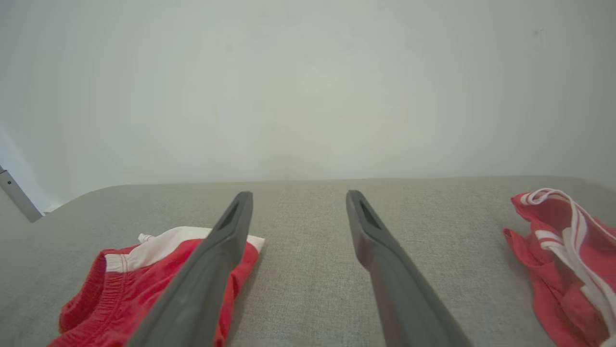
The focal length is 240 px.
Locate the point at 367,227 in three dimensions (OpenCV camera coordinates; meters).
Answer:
(0.022, 0.020, 0.085)

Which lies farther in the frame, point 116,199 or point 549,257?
point 116,199

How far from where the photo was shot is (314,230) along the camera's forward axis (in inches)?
11.25

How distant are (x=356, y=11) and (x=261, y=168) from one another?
1.295 ft

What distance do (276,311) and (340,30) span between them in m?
0.45

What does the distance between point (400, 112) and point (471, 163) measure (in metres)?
0.18

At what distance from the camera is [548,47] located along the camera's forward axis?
1.202 ft

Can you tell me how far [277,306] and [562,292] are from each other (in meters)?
0.23

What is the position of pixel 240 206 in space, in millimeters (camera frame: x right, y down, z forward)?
(-27, 13, 94)

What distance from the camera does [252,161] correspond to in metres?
0.60

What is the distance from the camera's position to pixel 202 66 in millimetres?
514

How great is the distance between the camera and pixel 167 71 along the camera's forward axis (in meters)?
0.54

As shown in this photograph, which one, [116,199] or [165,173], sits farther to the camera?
[165,173]

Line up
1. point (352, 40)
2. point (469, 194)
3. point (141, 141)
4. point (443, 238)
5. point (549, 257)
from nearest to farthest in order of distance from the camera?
point (549, 257)
point (443, 238)
point (469, 194)
point (352, 40)
point (141, 141)

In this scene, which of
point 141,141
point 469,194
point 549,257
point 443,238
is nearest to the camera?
point 549,257

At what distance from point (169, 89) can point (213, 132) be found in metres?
0.14

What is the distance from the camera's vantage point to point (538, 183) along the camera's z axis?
0.34 m

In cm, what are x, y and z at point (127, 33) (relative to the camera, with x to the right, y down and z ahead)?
(-41.6, -32.4, 51.9)

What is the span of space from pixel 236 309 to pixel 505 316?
220 mm

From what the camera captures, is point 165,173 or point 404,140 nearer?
point 404,140

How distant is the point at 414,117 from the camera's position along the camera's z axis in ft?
1.53

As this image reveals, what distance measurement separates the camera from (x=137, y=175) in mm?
718

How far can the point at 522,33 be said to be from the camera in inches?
14.45
